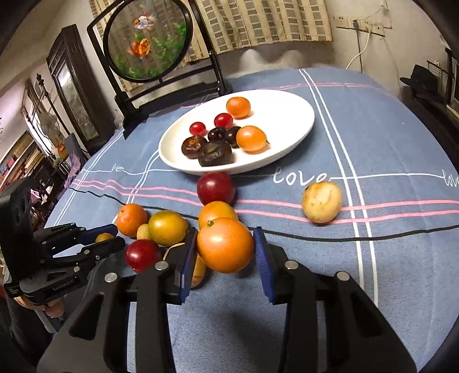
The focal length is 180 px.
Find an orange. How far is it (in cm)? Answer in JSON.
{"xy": [225, 241], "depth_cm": 10.3}
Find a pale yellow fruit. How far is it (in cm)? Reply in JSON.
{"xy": [322, 198], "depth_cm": 12.9}
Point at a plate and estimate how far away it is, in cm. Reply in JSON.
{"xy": [283, 114], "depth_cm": 27.4}
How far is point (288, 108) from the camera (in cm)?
27.0
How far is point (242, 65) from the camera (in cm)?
87.3
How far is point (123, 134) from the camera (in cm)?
48.5
